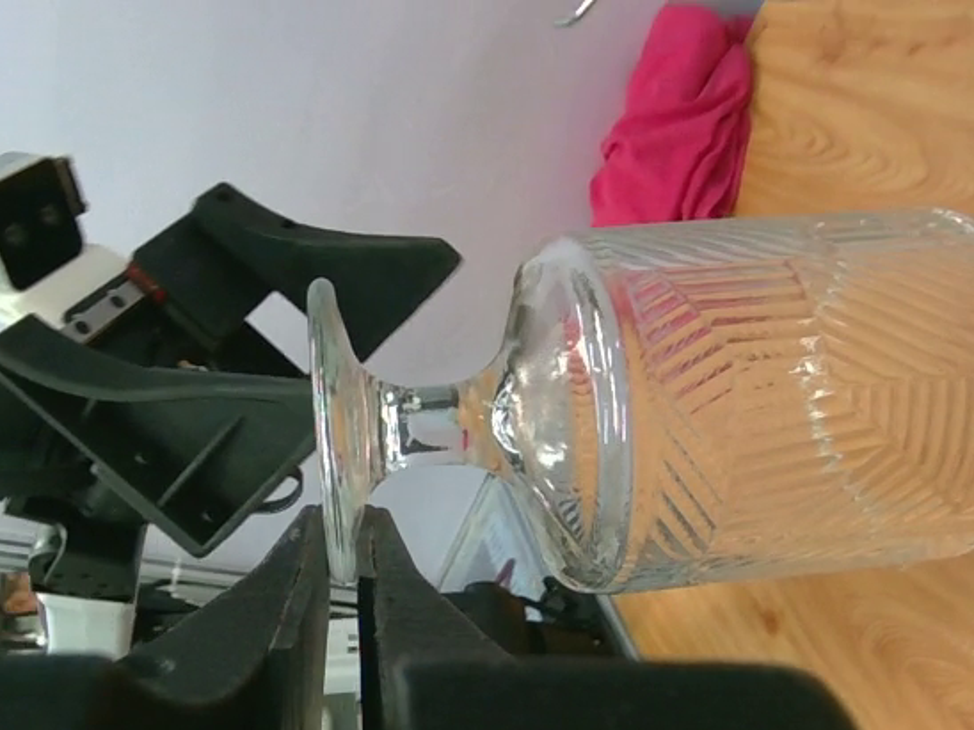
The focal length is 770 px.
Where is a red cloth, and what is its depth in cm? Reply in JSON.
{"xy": [674, 142], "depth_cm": 60.4}
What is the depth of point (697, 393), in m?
0.11
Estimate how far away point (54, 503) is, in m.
0.36
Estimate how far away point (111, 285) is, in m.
0.30
